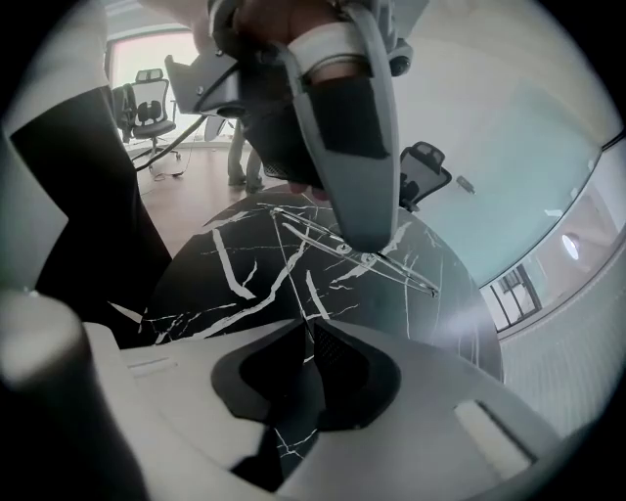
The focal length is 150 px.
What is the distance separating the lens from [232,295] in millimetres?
126

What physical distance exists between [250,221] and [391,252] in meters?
0.248

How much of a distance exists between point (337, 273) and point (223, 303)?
0.439 feet

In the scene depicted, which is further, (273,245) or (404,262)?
(404,262)

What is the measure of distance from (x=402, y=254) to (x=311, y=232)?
0.195 meters

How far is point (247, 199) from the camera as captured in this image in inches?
8.61

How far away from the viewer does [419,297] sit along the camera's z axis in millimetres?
206

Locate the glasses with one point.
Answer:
(376, 256)

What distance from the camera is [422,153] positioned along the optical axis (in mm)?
1002

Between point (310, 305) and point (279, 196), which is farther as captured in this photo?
point (279, 196)

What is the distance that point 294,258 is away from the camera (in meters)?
0.178

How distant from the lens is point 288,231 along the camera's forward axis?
203 mm

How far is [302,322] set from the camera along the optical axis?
8.1 cm

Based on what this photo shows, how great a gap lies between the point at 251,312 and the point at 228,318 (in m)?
0.022

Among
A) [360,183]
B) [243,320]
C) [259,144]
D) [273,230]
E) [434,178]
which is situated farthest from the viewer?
[434,178]

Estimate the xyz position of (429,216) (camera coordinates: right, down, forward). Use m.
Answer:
(1.218, -0.302, 1.266)

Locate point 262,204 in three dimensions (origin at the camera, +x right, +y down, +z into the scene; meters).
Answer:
(-0.079, -0.067, 0.222)

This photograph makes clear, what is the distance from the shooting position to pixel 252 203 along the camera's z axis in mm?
217
